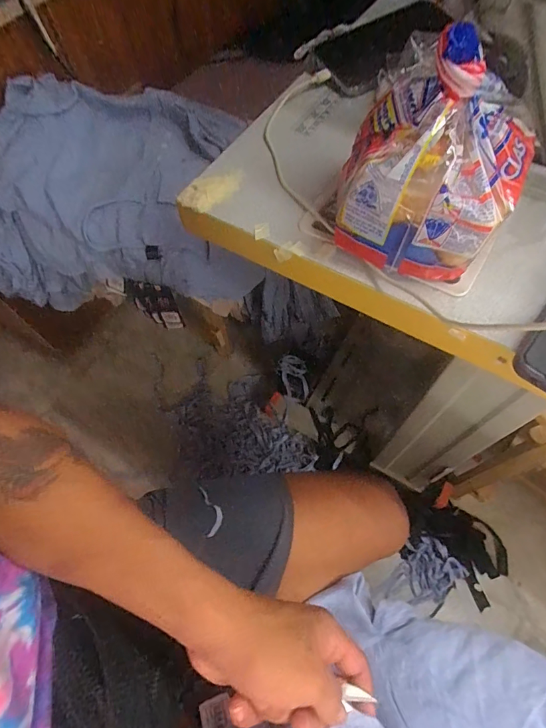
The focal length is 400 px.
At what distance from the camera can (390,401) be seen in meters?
1.001

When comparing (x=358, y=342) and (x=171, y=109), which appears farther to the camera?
(x=358, y=342)

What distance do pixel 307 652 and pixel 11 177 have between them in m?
0.688

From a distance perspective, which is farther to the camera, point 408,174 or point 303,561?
point 303,561

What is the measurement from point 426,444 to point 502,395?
241 mm

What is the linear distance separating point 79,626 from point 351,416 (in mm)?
779

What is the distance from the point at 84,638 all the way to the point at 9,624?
0.246 ft

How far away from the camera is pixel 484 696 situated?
394 millimetres

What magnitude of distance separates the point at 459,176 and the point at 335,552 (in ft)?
1.251

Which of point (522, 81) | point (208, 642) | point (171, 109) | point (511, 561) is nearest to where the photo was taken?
point (208, 642)

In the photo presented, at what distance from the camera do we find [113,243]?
0.647 metres

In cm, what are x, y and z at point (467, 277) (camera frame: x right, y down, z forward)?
(15.2, -6.7, 31.4)

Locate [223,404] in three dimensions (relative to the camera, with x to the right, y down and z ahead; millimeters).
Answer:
(-128, 106, 1054)

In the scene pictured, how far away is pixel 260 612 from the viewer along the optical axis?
0.269 m

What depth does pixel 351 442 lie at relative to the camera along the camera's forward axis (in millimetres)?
942

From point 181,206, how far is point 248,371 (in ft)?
2.461

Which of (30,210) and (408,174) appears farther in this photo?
(30,210)

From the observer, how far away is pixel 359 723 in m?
0.297

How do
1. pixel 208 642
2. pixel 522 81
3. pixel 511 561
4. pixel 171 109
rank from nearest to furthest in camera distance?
pixel 208 642, pixel 522 81, pixel 171 109, pixel 511 561

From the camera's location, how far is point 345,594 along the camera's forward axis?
1.481ft

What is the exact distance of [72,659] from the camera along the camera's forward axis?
0.299 metres

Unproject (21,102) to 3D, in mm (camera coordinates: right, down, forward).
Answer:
(-358, -373, 579)

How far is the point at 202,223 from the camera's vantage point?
0.365 m
